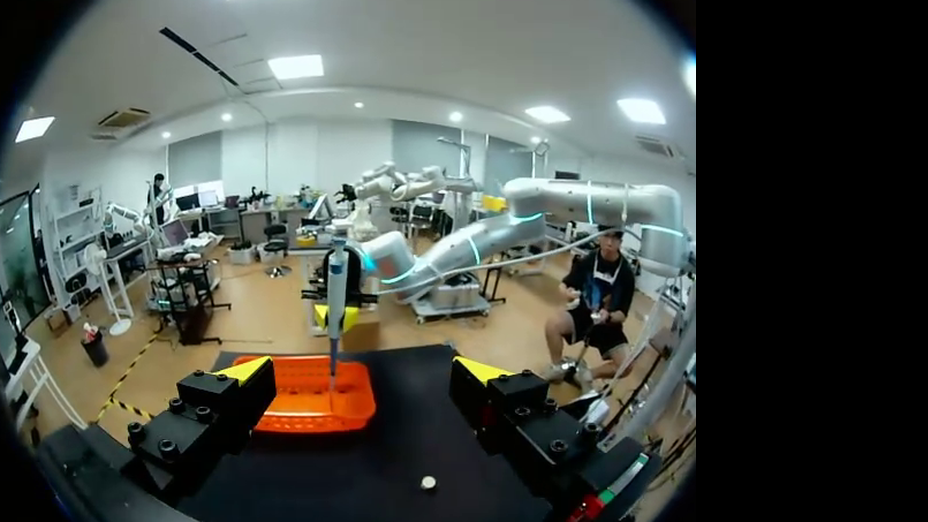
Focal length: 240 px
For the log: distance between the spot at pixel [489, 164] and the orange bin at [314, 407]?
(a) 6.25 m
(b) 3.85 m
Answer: a
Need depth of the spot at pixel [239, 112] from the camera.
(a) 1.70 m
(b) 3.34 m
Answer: b
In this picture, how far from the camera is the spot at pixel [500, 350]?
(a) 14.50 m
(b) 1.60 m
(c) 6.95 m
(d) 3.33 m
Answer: b
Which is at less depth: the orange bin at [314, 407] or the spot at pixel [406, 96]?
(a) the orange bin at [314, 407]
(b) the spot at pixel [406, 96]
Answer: a
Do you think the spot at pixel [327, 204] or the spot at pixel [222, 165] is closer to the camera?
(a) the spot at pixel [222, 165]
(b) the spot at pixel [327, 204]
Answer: b
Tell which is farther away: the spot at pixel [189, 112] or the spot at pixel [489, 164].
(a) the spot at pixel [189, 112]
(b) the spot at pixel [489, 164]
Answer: b
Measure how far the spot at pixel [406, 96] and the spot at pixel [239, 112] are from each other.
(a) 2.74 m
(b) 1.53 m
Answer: a
